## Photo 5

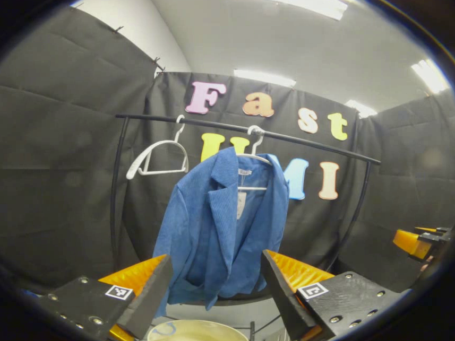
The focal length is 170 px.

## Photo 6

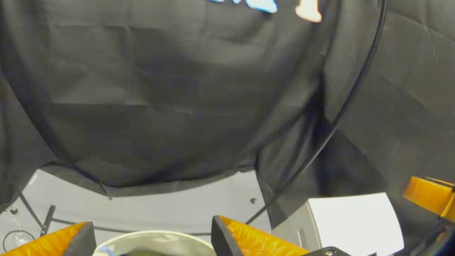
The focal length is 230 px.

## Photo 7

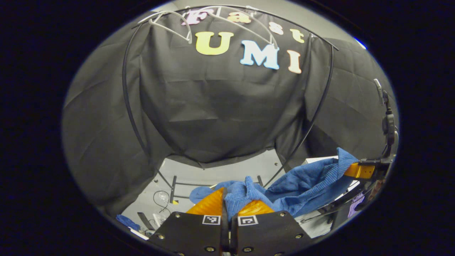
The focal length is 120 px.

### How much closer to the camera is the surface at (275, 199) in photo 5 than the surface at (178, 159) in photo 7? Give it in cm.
78.3

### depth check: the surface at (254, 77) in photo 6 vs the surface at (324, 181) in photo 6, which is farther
surface at (324, 181) in photo 6

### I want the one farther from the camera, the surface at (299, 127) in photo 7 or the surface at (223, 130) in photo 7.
surface at (299, 127) in photo 7

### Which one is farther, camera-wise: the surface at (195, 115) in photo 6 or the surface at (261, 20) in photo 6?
surface at (195, 115) in photo 6

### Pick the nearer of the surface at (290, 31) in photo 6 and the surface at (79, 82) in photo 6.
surface at (79, 82) in photo 6

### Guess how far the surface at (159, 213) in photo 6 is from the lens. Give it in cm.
120.6

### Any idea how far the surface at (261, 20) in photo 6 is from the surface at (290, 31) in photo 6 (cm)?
18.7

